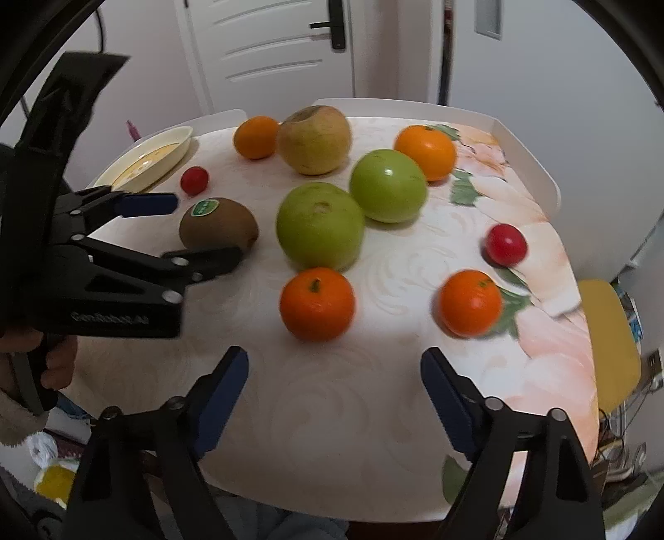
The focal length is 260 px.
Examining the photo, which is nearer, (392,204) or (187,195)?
(392,204)

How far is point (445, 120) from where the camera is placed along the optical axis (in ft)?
0.912

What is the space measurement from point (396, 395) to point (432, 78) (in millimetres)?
434

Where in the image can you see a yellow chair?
(607, 341)

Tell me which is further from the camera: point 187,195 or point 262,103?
point 262,103

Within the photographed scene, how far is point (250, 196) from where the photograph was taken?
21.6cm

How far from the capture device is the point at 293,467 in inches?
3.78

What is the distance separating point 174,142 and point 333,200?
1.318 feet

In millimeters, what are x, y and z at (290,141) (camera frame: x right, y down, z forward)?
(-36, -119, 189)

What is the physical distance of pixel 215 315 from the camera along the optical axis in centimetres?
14.7

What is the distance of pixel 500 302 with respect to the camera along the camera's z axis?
111mm

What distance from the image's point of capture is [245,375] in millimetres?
106

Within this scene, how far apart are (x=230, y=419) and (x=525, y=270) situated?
0.700 ft

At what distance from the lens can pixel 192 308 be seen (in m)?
0.151

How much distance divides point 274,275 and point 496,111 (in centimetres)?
44.8

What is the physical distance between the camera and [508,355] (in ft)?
0.382

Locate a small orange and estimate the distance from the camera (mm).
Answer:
[317,304], 115 mm

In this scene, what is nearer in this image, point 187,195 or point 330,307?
point 330,307

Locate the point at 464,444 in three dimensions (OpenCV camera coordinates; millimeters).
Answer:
(42, 51, 61)
